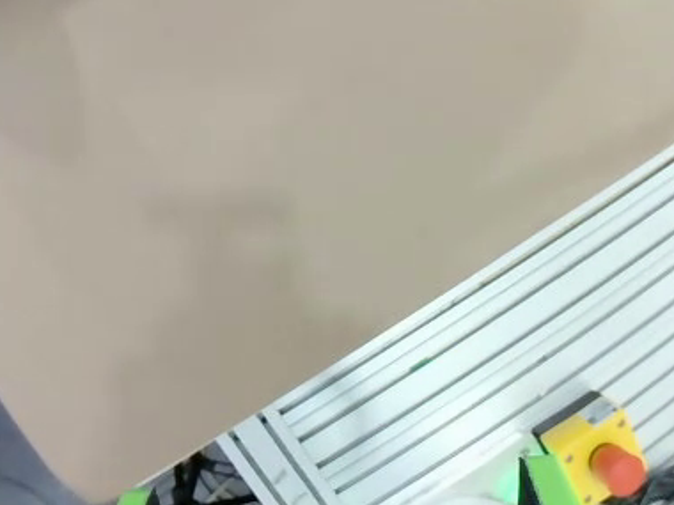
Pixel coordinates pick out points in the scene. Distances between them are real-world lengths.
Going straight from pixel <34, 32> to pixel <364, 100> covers 213 millimeters.
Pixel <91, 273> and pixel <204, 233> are 76 millimeters apart.
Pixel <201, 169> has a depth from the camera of 381 millimeters.
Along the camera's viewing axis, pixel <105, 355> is 382 millimeters out.
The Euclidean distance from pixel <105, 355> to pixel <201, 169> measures 130 millimeters.
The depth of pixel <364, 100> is 388 millimeters.
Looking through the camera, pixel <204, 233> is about 384 millimeters away.
